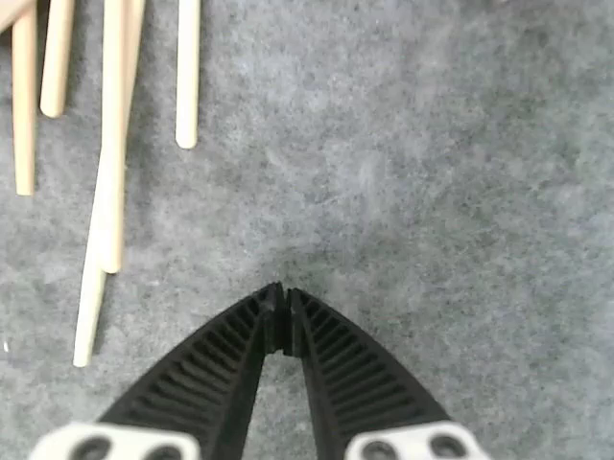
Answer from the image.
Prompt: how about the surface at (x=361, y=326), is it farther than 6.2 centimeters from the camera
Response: yes

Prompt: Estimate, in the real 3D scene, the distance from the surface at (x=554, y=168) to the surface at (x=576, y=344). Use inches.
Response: 2.0 inches

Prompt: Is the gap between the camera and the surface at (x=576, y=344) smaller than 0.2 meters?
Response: yes

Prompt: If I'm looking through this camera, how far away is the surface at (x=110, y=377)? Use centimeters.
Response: 12.7 centimeters

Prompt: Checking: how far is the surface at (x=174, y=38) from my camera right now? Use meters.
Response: 0.125 meters

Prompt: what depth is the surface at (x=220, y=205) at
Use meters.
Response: 0.125 meters

